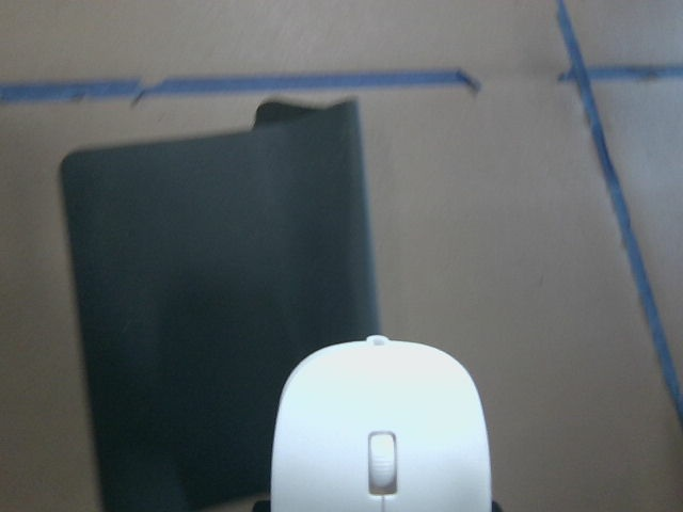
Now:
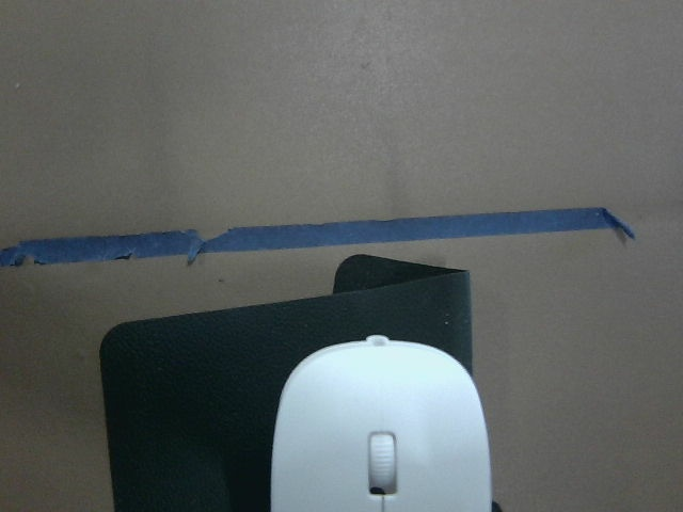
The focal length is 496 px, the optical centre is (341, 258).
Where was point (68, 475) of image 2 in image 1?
out of view
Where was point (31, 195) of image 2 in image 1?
out of view
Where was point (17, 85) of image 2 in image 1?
out of view
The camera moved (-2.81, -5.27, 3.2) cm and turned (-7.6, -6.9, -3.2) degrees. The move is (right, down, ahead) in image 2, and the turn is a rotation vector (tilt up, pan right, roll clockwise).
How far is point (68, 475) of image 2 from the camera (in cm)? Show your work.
Match in image 1: out of view, so can't triangulate
Depth: about 18.2 cm
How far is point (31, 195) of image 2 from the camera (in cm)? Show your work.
Match in image 1: out of view, so can't triangulate
Depth: about 19.4 cm
